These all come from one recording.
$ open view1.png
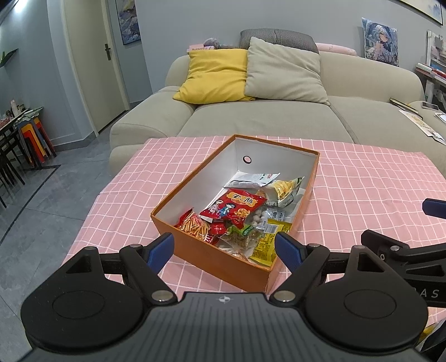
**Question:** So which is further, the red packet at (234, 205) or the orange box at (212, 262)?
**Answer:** Between the red packet at (234, 205) and the orange box at (212, 262), the more distant from the lens is the red packet.

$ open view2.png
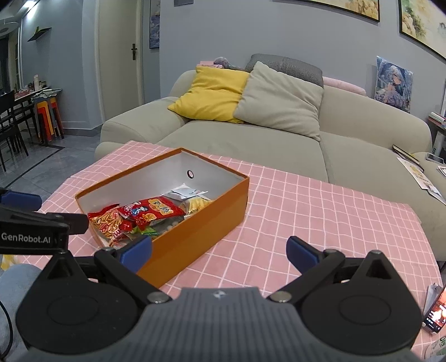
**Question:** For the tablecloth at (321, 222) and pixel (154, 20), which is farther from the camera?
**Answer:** For the tablecloth at (321, 222) versus pixel (154, 20), the deeper object is pixel (154, 20).

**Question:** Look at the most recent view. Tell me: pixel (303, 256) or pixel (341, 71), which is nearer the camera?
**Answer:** Of pixel (303, 256) and pixel (341, 71), the lower depth value goes to pixel (303, 256).

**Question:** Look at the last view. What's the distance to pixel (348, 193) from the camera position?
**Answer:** Along the camera's viewing axis, pixel (348, 193) is 0.565 m out.

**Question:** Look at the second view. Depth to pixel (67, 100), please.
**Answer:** The distance from the camera to pixel (67, 100) is 1.884 m.

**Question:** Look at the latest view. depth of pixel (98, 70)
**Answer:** From where the picture was taken, pixel (98, 70) is about 1.799 m away.

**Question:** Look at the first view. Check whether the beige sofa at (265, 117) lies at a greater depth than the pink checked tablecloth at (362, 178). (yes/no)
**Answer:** Yes.

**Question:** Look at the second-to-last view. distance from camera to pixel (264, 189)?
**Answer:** Relative to the camera, pixel (264, 189) sits at a depth of 0.428 m.

